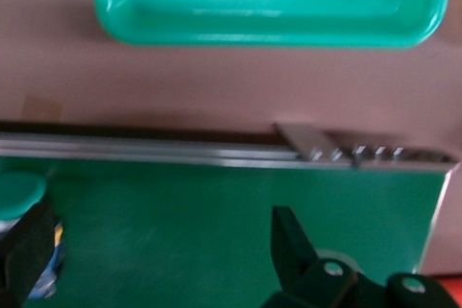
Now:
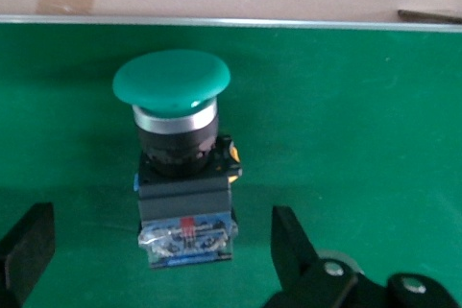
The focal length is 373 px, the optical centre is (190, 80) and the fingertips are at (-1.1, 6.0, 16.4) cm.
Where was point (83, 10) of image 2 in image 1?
[53, 116]
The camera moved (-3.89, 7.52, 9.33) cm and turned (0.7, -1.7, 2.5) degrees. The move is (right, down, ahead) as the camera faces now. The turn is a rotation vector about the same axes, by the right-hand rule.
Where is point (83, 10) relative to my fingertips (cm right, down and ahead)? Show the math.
In image 1: (53, 116)
Lens distortion: small
Without the rotation = (53, 116) rotated by (-0.7, 1.7, -2.5) degrees = (67, 126)
Disparity in y = 126 − 10 = 116 px
Pixels from centre = 126 − 80 = 46 px
Depth = (focal length × move down − pixels from centre × move ahead) / disparity = (373 × 7.52 − 46 × 9.33) / 116 = (2804.96 − 429.18) / 116 = 2375.78 / 116 = 20.5 cm
Right of the camera = (x − centre x) × depth / focal length = (83 − 190) × 20.5 / 373 = -5.9 cm
Down from the camera = (y − centre y) × depth / focal length = (10 − 80) × 20.5 / 373 = -3.8 cm
Offset = (right, down, depth) − fingertips = (-5.9, -3.8, 20.5) − (-1.1, 6.0, 16.4) = (-4.8, -9.8, 4.1) cm
Between the fingers? no
